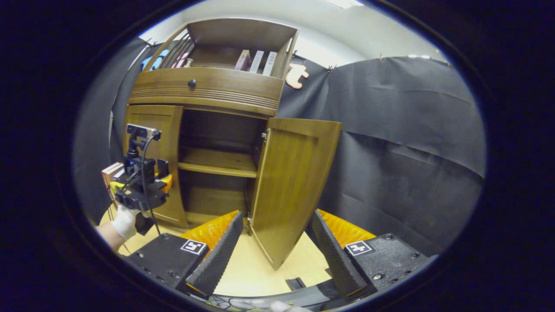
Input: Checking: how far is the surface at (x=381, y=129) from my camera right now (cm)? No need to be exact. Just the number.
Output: 51
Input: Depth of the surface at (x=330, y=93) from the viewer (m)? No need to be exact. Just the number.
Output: 0.80
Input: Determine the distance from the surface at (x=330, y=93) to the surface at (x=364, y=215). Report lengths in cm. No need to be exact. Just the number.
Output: 88
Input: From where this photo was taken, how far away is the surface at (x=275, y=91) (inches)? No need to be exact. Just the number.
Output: 14
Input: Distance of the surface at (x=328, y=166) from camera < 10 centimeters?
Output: no
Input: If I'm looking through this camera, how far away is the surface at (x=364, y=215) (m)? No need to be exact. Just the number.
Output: 0.56
